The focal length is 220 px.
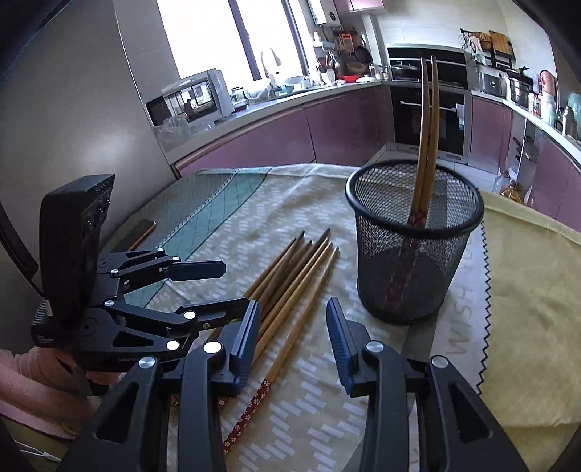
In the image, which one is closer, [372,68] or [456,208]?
[456,208]

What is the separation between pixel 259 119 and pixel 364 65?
208.4 cm

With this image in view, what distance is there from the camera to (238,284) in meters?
0.225

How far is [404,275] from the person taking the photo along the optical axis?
0.119 m

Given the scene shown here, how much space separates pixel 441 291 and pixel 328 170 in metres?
0.258

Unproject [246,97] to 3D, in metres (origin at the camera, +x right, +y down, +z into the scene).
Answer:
(-0.313, -1.045, 1.234)

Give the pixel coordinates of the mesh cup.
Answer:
(410,261)

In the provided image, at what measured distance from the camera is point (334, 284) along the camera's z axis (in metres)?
0.198

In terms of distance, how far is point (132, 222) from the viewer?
1.339 feet

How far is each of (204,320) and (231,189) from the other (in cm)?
30.9

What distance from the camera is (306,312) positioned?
7.14 inches

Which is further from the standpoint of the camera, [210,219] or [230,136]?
[230,136]

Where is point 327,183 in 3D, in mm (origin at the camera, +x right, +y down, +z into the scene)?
(52, -99, 312)

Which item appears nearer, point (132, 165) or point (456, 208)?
point (456, 208)

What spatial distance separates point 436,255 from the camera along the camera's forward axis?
99 millimetres

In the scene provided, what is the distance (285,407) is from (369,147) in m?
2.026

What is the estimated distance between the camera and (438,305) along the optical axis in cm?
14.4

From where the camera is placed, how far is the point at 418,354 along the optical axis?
13.0cm
